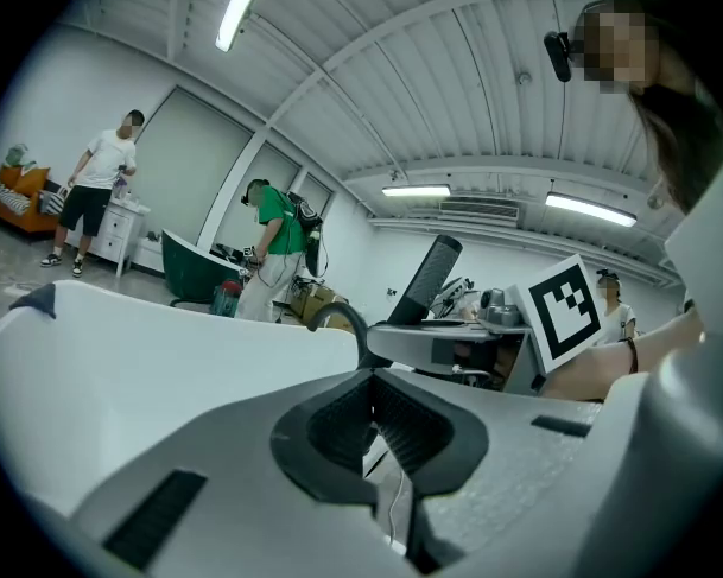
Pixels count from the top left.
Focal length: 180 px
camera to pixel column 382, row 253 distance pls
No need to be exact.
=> Approximately 4.33 m
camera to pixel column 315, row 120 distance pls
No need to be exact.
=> Approximately 2.04 m
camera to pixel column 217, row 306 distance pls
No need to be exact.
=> Approximately 1.64 m
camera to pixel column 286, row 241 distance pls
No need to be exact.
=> Approximately 1.24 m
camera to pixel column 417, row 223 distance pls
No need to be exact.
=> Approximately 3.49 m
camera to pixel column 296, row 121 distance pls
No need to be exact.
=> Approximately 2.13 m
